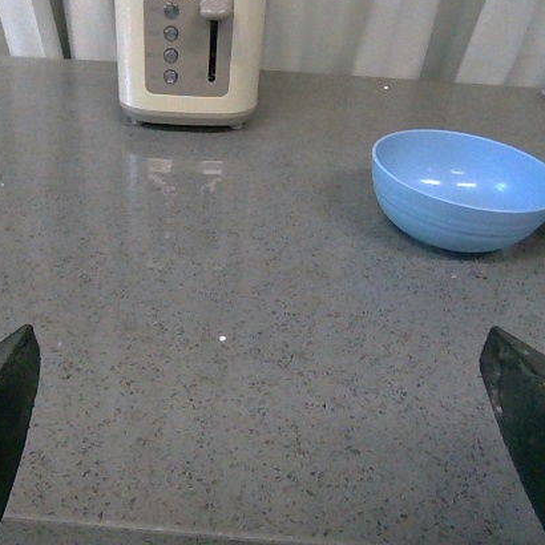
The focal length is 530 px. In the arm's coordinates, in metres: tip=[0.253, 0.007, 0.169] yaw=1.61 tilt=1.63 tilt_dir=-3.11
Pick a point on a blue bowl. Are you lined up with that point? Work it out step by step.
Blue bowl: at (461, 192)
Where the gripper would land, going straight down: below the picture
Error right in the picture ~ 0.208 m
Error up in the picture ~ 0.323 m
Picture right, in the arm's axes = (cos(yaw), sin(yaw)) = (cos(1.61), sin(1.61)) = (-0.039, 0.999)
Picture up, in the arm's axes = (-sin(yaw), cos(yaw)) = (-0.999, -0.039)
Move = error right * picture right + error up * picture up = 0.208 * (-0.039, 0.999) + 0.323 * (-0.999, -0.039) = (-0.331, 0.195) m
Target = tip + move = (0.253, 0.007) + (-0.331, 0.195) = (-0.078, 0.202) m
Distance to move = sqrt((-0.331)**2 + 0.195**2) = 0.384 m
Lined up (within 0.02 m)? 0.384 >= 0.02, so no
